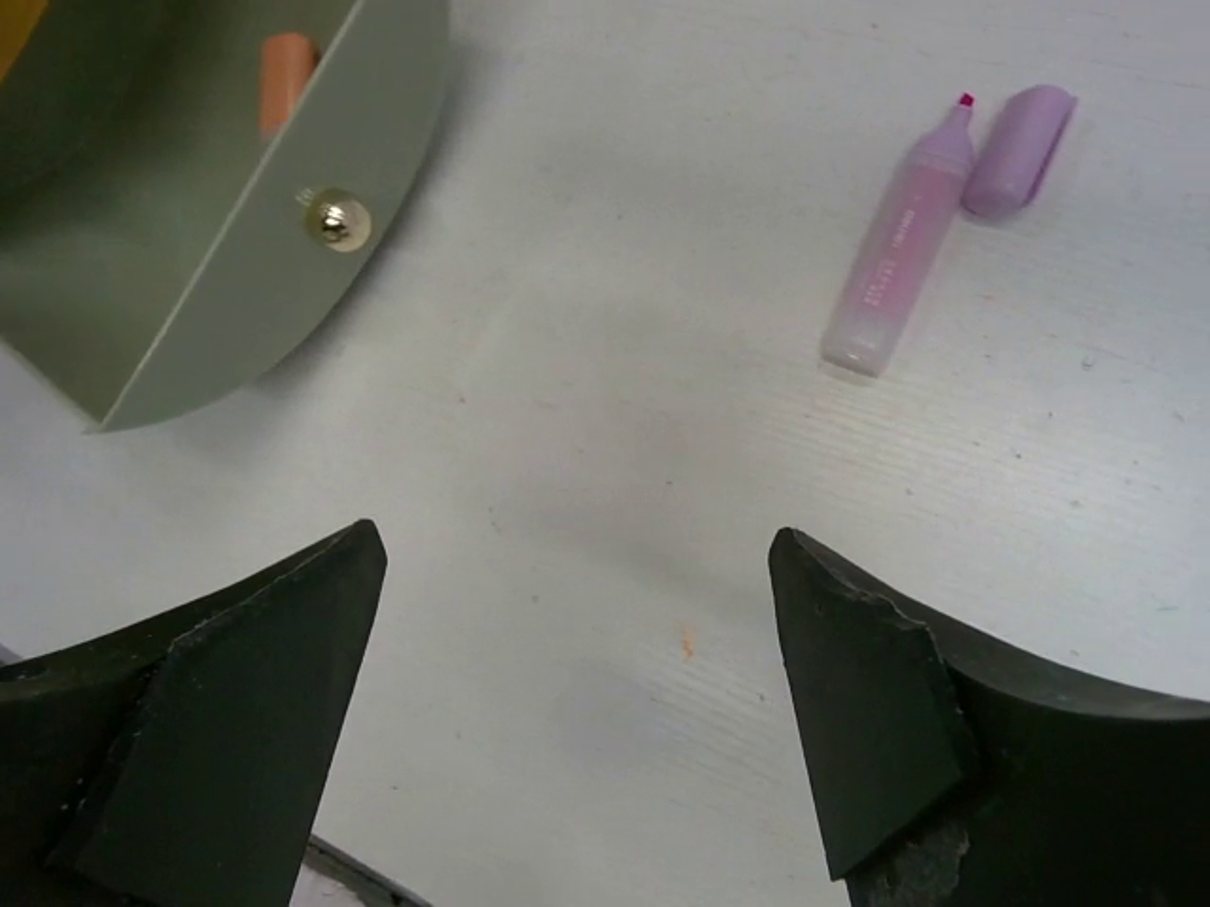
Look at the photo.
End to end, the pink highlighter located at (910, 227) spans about 10.6 cm.
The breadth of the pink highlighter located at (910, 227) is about 2.4 cm.
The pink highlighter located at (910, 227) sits 26.4 cm from the camera.
